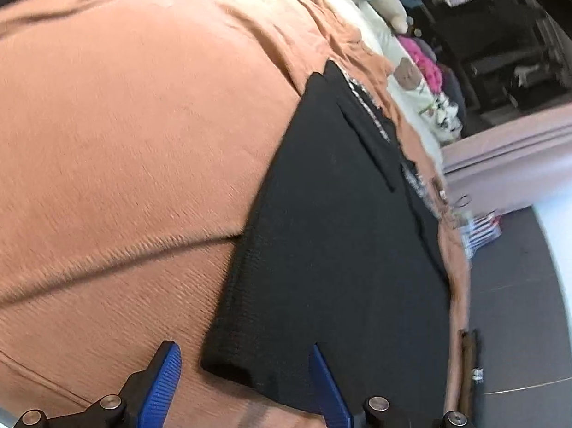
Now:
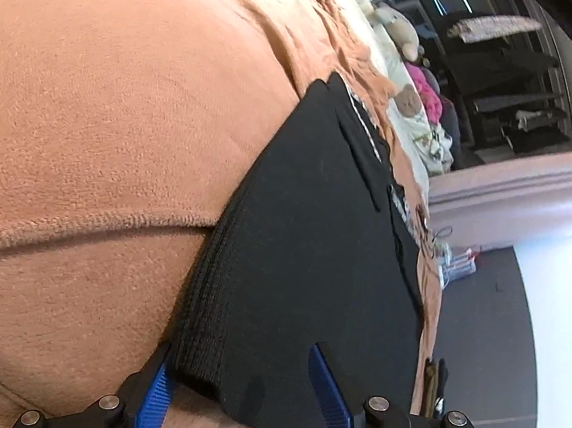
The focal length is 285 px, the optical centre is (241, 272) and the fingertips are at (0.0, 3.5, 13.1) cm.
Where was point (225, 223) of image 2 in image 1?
[249, 230]
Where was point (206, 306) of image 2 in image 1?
[239, 306]
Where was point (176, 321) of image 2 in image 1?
[215, 319]
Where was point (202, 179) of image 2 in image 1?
[225, 194]
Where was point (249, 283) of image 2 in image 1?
[280, 279]
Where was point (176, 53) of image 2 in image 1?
[180, 78]
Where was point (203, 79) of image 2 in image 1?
[209, 99]
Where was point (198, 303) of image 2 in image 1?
[232, 303]
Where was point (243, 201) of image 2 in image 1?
[263, 207]
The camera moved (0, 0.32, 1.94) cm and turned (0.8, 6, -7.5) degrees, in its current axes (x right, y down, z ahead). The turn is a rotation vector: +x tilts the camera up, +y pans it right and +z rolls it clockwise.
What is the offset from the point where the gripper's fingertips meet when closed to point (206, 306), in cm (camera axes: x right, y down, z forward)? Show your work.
Same point in image 1: (239, 306)
Lens distortion: small
Without the rotation = (239, 306) rotated by (-0.8, -6, 7.5) degrees = (204, 308)
Shift in x = 204 - 206 = -2 px, too small to triangulate
Estimated depth ~ 12.2 cm
Right of the camera = (x - centre x) * depth / focal length = (206 - 241) * 12.2 / 285 = -1.5 cm
Down from the camera = (y - centre y) * depth / focal length = (306 - 272) * 12.2 / 285 = 1.5 cm
From the fingertips = (right, down, depth) - fingertips = (-1.5, 1.5, 12.2) - (0.0, 3.5, 13.1) = (-1.5, -2.0, -0.9) cm
Between the fingers? no
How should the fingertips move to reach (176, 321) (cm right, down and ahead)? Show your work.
Same point in image 1: (215, 319)
Lens distortion: small
Without the rotation = (215, 319) rotated by (-0.8, -6, 7.5) degrees = (178, 318)
Shift in y = 318 - 321 = -3 px, too small to triangulate
Estimated depth ~ 11.7 cm
Right of the camera = (x - centre x) * depth / focal length = (176 - 241) * 11.7 / 285 = -2.7 cm
Down from the camera = (y - centre y) * depth / focal length = (321 - 272) * 11.7 / 285 = 2.0 cm
From the fingertips = (right, down, depth) - fingertips = (-2.7, 2.0, 11.7) - (0.0, 3.5, 13.1) = (-2.7, -1.5, -1.4) cm
Between the fingers? maybe
